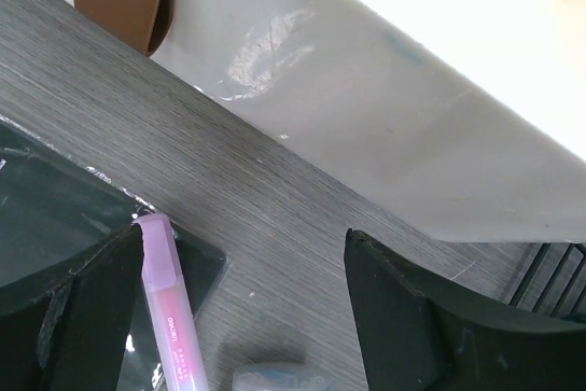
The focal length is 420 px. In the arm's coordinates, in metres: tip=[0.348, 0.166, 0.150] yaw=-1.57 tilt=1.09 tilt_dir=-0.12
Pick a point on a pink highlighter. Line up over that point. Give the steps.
Pink highlighter: at (164, 280)
Spot straight below the gripper: (200, 254)
Offset right in the picture ~ -0.023 m
Offset up in the picture ~ -0.017 m
Picture right, in the arm's axes = (cos(yaw), sin(yaw)) = (cos(-1.57), sin(-1.57)) = (0.001, -1.000)
Picture up, in the arm's axes = (-sin(yaw), cos(yaw)) = (1.000, 0.001)
Move = offset right * picture right + offset up * picture up = -0.023 * (0.001, -1.000) + (-0.017) * (1.000, 0.001) = (-0.017, 0.023) m
Goal = tip + move = (0.348, 0.166) + (-0.017, 0.023) = (0.331, 0.189) m
Length of the move = sqrt((-0.017)**2 + 0.023**2) = 0.029 m
Lined up before the move (within 0.02 m)? 0.029 >= 0.02, so no
